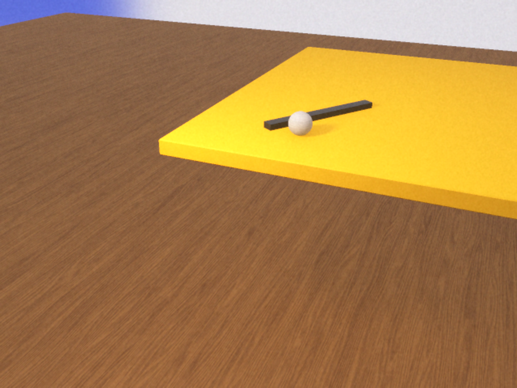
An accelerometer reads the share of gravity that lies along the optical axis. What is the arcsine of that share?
27°
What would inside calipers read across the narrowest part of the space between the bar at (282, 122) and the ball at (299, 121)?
0.025 m
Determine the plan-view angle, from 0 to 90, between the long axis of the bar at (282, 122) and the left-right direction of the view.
33°
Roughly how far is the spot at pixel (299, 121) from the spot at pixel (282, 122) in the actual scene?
0.062 m
